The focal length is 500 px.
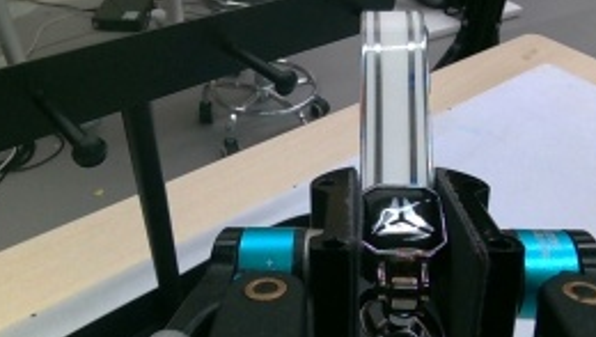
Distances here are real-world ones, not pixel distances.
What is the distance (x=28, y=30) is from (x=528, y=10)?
2.28 m

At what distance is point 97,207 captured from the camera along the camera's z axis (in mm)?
1364

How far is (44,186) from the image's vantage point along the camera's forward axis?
4.670ft

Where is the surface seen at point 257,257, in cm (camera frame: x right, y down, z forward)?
(-0.6, 1.5, 8.4)

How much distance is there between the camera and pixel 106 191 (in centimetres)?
141.3

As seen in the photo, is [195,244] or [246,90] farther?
[246,90]

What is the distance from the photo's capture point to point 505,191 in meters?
0.41

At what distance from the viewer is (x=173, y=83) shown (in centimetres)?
18.9

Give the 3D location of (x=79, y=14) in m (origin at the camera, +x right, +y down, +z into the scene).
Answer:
(-0.900, -0.635, 2.179)

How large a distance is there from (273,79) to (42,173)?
57.99 inches

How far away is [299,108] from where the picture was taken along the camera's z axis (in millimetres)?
1585

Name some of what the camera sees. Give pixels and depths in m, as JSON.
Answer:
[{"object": "black rack bar", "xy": [124, 79], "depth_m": 0.177}]

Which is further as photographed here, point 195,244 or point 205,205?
point 205,205

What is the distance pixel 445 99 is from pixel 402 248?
498mm

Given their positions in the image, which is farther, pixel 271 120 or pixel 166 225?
pixel 271 120

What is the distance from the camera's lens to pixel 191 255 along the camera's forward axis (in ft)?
1.20

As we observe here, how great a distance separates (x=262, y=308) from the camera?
6.5 cm

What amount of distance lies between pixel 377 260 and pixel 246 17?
131mm
